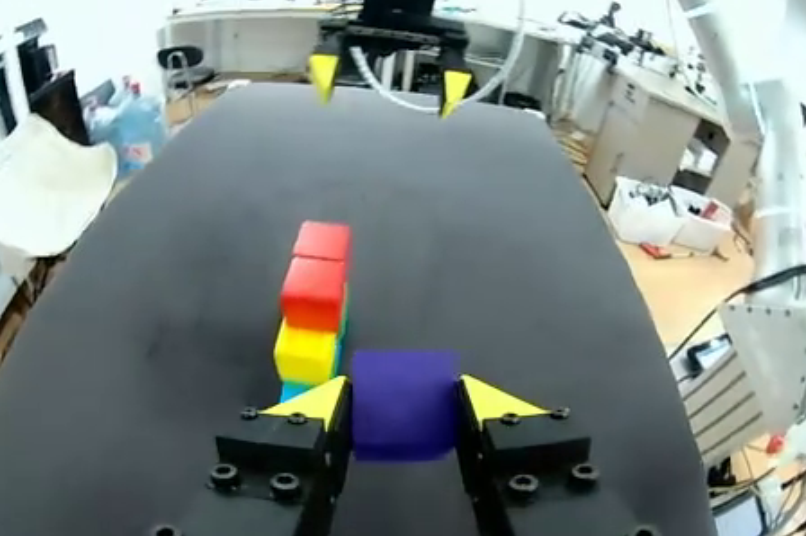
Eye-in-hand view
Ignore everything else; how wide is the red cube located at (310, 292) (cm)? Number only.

3.2

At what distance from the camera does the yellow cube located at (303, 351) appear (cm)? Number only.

19.8

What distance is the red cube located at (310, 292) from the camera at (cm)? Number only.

19.3

